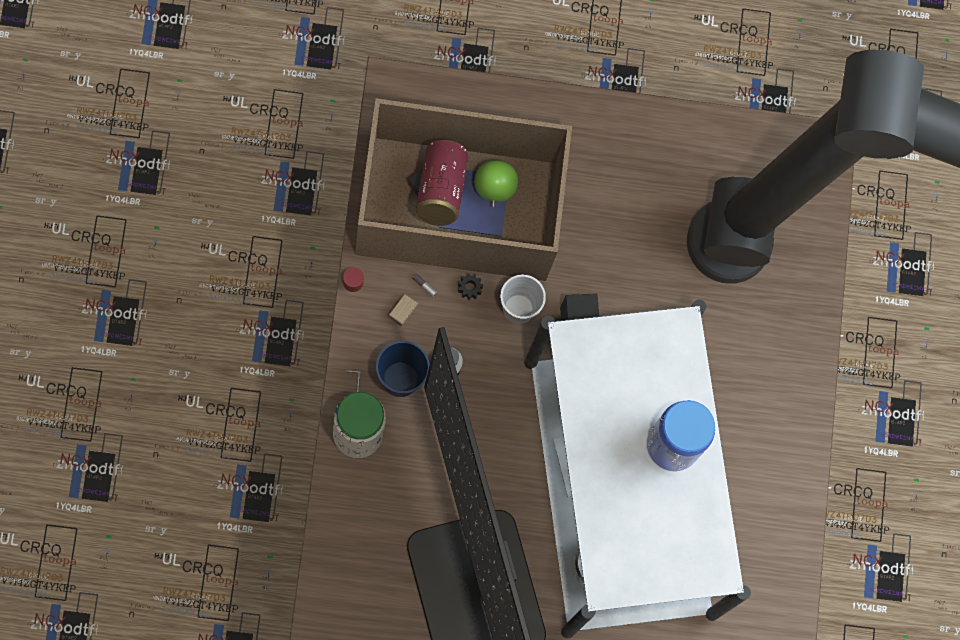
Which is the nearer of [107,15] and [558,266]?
[558,266]

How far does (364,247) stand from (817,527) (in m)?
0.82

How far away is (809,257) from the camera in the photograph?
12.158 feet

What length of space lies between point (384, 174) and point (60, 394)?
3.236 feet

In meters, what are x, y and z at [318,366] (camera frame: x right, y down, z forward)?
(-0.303, 0.087, 4.399)

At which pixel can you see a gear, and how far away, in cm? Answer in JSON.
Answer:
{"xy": [470, 292], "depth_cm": 363.1}

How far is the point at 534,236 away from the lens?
367.7 centimetres

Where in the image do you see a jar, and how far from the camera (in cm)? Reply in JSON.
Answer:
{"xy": [359, 424], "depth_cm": 343.2}

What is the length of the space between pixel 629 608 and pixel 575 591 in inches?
3.37

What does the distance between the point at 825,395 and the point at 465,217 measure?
62.6 centimetres

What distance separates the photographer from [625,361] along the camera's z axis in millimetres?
3372

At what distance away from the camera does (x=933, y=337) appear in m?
4.50

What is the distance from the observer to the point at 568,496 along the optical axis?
3.57 m

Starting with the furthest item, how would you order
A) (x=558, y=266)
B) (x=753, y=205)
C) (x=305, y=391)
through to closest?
(x=305, y=391) → (x=558, y=266) → (x=753, y=205)

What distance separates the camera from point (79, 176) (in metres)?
4.45

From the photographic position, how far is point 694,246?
3.66 m

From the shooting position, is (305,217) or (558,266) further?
(305,217)

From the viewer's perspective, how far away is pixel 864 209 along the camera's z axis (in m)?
4.55

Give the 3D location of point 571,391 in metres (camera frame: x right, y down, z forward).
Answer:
(0.131, 0.102, 3.355)
